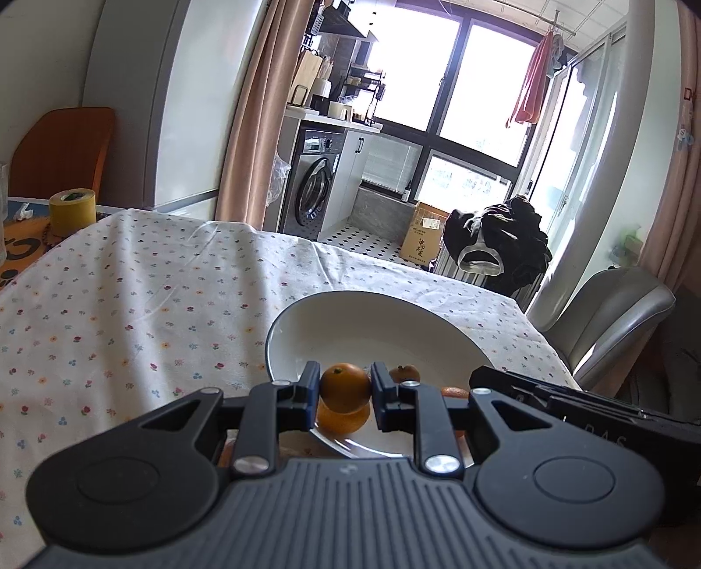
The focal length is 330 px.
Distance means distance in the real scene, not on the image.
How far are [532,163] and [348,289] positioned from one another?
2465mm

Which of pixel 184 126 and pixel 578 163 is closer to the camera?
pixel 184 126

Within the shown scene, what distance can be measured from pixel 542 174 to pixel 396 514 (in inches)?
90.44

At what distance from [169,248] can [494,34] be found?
2.965 meters

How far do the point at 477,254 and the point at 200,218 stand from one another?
104.0 cm

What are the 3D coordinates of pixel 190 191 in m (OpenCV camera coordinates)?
(-0.527, -0.340, 0.970)

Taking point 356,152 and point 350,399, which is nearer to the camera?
point 350,399

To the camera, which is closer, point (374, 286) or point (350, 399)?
point (350, 399)

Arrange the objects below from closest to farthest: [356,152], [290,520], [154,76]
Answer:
[290,520] < [154,76] < [356,152]

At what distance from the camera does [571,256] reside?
1070 millimetres

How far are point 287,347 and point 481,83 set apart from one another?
2.801m

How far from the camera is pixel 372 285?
44.8 centimetres

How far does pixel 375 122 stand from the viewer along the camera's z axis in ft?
8.448

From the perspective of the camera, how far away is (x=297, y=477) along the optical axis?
0.056 metres

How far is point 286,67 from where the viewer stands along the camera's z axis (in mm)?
1007

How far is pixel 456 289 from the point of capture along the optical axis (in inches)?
20.06

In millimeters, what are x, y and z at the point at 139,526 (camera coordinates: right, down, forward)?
(-35, 40, 36)

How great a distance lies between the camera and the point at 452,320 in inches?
16.39

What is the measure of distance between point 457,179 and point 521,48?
1371 mm

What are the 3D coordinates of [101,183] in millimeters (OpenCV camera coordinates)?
(-831, -367, 824)

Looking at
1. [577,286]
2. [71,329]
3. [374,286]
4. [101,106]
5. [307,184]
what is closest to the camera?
[71,329]

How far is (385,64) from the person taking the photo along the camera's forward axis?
7.681 ft

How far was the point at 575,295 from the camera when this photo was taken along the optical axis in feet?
3.471
